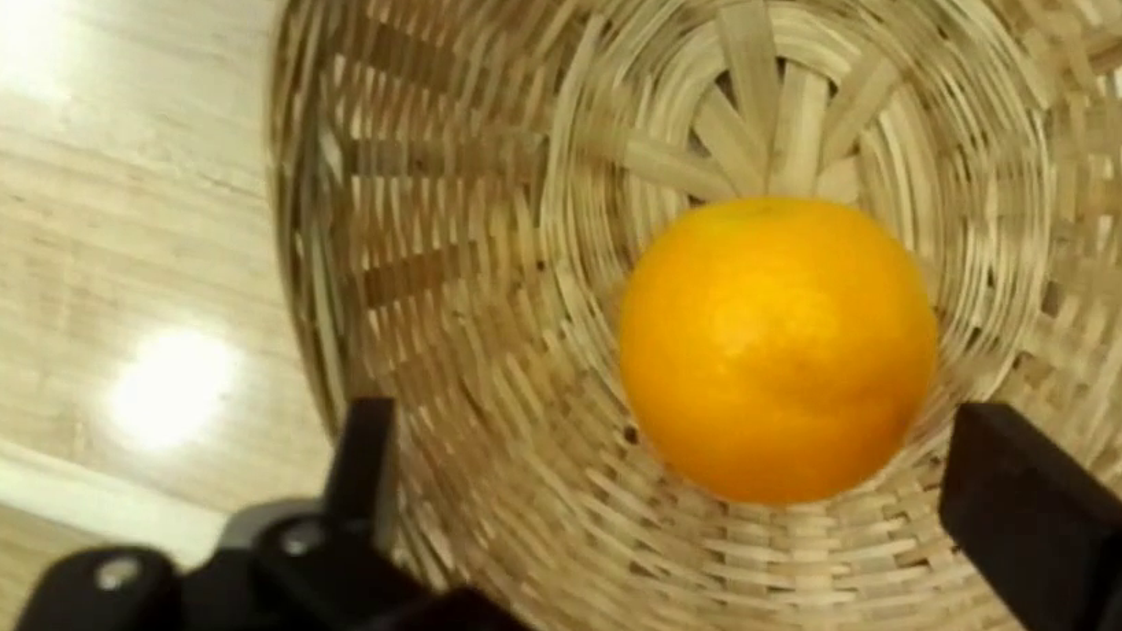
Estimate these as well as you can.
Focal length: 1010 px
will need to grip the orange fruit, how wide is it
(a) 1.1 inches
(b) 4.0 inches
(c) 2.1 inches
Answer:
c
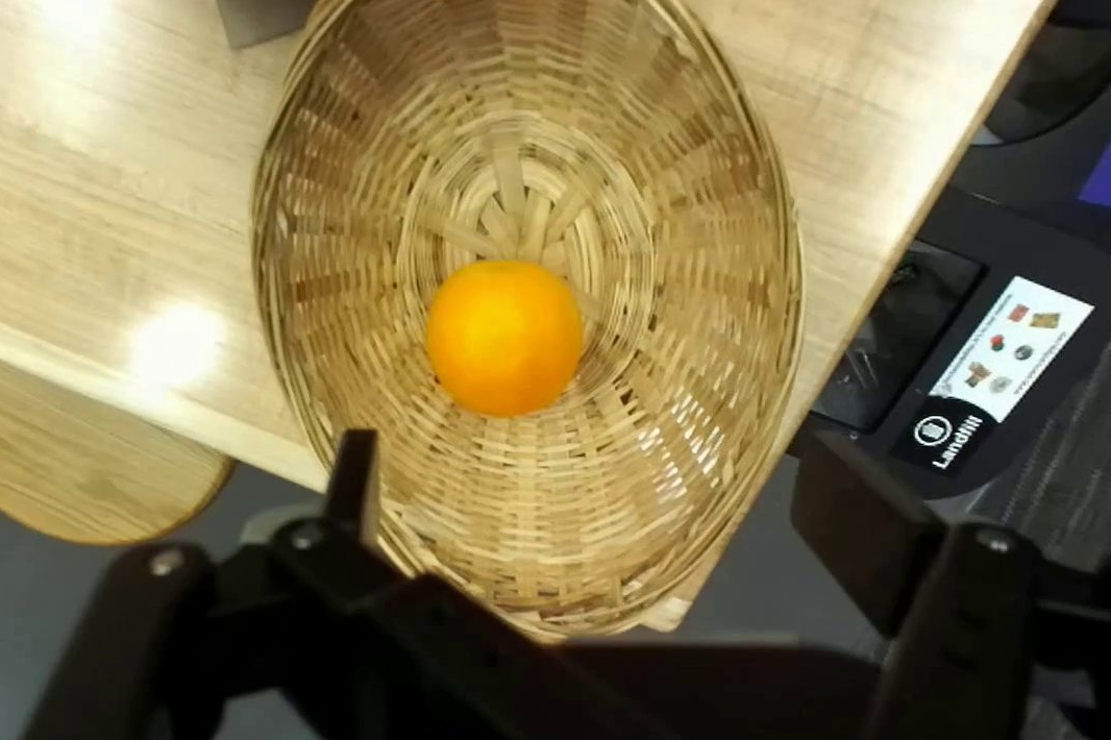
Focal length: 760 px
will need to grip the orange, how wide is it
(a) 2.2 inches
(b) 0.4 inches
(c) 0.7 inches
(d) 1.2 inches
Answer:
a
